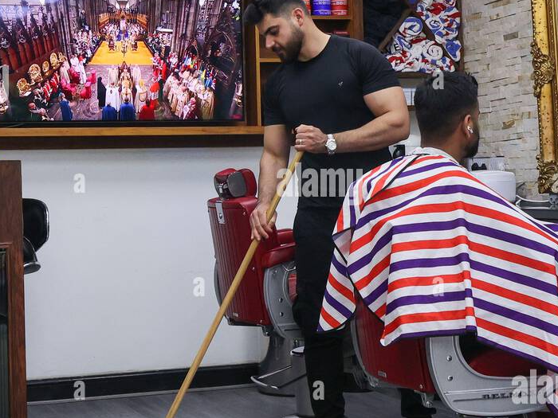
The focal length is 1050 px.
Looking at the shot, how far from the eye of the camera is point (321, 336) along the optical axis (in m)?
3.53

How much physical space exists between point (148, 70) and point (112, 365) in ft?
4.84

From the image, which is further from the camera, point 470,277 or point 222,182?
point 222,182

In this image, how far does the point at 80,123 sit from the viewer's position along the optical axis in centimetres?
511

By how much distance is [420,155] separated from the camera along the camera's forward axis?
255cm

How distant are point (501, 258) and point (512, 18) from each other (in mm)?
3079

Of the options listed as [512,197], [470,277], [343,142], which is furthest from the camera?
[512,197]

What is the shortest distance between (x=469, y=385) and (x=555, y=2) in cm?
290

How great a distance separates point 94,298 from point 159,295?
33 cm

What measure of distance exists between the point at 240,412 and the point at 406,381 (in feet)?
7.33

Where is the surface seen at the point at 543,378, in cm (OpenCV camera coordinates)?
(61, 39, 241)

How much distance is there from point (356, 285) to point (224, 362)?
9.63 ft

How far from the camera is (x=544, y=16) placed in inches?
193

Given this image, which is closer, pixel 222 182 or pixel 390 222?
pixel 390 222

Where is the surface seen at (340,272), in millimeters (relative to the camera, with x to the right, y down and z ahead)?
(160, 165, 2717)

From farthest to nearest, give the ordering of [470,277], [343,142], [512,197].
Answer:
[512,197], [343,142], [470,277]

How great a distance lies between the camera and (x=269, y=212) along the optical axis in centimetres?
359

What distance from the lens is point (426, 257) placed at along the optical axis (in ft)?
7.90

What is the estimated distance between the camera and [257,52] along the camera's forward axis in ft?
17.5

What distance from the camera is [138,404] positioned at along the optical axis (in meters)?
4.98

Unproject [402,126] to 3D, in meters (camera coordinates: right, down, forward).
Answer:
(0.41, -0.27, 3.47)

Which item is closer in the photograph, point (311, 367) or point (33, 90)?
point (311, 367)

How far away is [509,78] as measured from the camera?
523 centimetres
